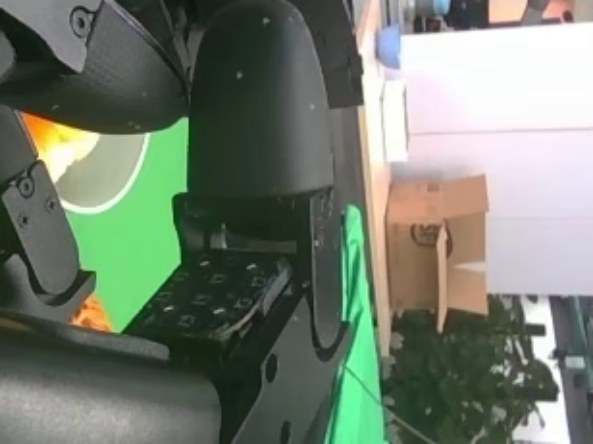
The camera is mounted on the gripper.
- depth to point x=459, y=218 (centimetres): 248.0
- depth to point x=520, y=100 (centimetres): 245.7
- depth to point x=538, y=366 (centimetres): 460.1
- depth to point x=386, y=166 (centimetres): 247.5
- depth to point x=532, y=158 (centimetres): 256.4
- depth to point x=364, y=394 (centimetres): 142.5
